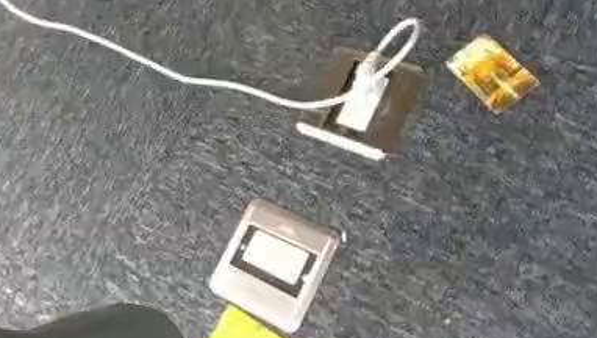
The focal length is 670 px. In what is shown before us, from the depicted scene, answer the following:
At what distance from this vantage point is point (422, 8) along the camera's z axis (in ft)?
2.607

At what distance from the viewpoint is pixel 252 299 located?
0.728 m

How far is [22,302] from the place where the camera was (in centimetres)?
81.7

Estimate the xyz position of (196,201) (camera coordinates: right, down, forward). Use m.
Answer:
(-0.123, 0.038, 0.793)

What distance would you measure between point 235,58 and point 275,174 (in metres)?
0.173

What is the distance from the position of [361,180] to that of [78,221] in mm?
362

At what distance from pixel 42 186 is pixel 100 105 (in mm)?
136

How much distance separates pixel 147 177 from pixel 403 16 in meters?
0.364

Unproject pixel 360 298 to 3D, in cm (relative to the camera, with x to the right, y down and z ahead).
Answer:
(5.8, 12.7, 69.6)

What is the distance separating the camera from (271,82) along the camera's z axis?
81.8 centimetres

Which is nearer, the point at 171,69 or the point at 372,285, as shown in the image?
the point at 372,285

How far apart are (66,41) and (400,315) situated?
61.9 cm

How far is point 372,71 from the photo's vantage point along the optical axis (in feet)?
2.528

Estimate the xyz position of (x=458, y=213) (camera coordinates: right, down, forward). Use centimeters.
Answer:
(15.3, 4.2, 69.8)

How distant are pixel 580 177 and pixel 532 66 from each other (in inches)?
5.01

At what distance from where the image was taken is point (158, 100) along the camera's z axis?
2.830 ft

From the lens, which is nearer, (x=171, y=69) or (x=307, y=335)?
(x=307, y=335)

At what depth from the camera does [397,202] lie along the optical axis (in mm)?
720

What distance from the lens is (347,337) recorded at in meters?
0.684

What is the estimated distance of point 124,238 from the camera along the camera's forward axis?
0.805 meters

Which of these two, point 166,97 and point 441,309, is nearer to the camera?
point 441,309
